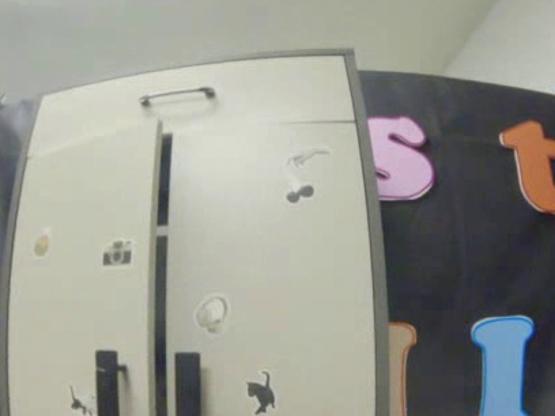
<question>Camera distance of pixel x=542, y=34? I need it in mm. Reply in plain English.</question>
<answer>From the viewpoint of this photo, pixel x=542, y=34 is 1441 millimeters away.</answer>
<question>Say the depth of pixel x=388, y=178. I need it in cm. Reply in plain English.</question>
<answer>The camera sees pixel x=388, y=178 at a depth of 97.0 centimeters.</answer>
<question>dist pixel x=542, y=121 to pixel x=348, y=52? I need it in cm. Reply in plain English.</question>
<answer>The actual distance between pixel x=542, y=121 and pixel x=348, y=52 is close to 66.6 centimeters.</answer>
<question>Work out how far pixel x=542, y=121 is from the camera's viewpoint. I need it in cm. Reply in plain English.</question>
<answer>The distance between the lens and pixel x=542, y=121 is 101.2 centimeters.</answer>
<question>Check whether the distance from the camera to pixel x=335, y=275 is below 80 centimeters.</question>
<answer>Yes</answer>
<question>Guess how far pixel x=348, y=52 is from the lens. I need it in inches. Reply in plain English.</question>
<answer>Pixel x=348, y=52 has a depth from the camera of 27.1 inches.</answer>
